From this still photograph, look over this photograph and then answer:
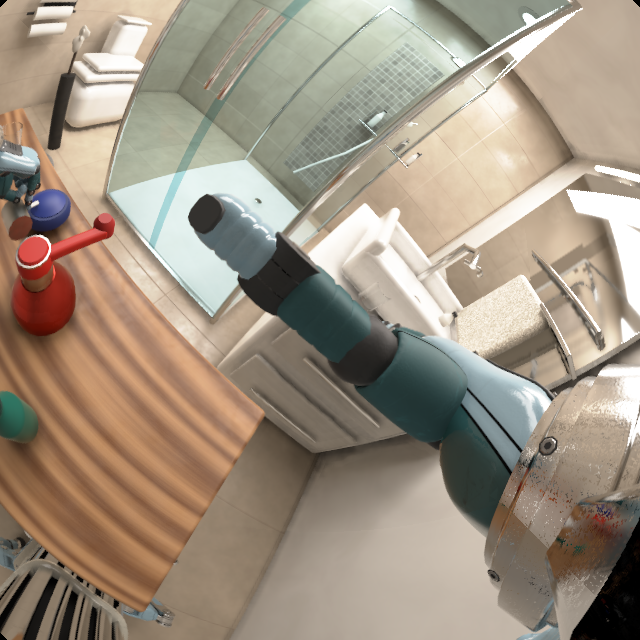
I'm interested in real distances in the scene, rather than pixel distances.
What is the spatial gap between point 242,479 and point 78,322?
3.465ft

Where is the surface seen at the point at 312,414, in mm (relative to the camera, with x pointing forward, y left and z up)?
(1086, 31, -397)

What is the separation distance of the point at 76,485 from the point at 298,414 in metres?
0.964

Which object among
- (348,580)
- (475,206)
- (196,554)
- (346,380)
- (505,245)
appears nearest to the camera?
(346,380)

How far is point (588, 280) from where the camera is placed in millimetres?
695

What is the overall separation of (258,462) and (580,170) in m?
3.035

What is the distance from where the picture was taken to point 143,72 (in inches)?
25.40

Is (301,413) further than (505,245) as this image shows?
No

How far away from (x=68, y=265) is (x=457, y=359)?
1.853 feet

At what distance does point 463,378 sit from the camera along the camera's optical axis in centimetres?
6.7

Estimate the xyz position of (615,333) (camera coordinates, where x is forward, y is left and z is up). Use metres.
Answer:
(0.483, -0.939, -0.043)

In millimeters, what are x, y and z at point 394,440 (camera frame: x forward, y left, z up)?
(1094, -333, -539)

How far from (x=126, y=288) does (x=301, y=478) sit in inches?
50.21

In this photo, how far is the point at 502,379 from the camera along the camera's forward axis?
0.060 meters

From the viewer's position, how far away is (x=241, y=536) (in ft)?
2.970

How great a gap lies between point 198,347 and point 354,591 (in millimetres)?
1257

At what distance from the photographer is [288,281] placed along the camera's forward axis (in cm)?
5.5

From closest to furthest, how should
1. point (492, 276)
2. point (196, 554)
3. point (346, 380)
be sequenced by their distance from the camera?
1. point (346, 380)
2. point (196, 554)
3. point (492, 276)

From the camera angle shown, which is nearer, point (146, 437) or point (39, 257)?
point (39, 257)

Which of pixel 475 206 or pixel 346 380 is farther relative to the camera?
pixel 475 206

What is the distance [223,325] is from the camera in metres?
1.415

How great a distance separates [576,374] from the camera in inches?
22.27

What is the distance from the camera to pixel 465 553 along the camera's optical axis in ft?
1.541
